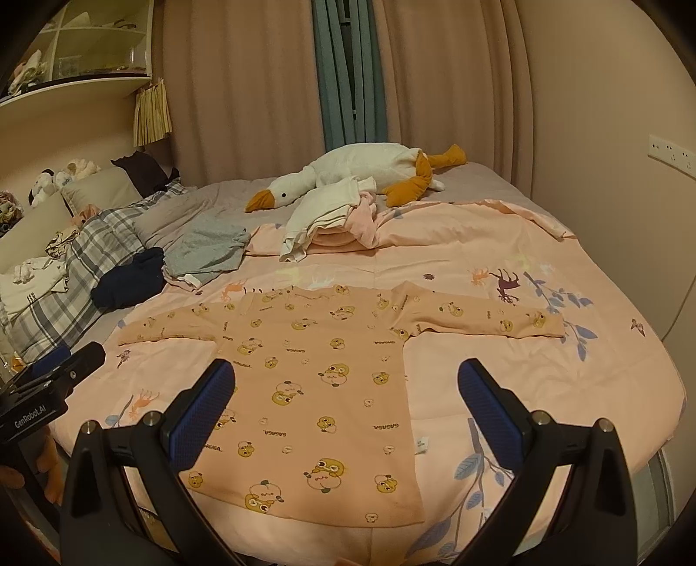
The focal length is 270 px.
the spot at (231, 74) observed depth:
1140 millimetres
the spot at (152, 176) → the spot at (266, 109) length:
807 millimetres
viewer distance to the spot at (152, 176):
1218 millimetres
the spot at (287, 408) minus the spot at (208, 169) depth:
-1136 millimetres
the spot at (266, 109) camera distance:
1278 millimetres
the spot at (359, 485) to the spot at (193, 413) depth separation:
180 millimetres
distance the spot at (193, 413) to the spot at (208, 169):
1852 millimetres
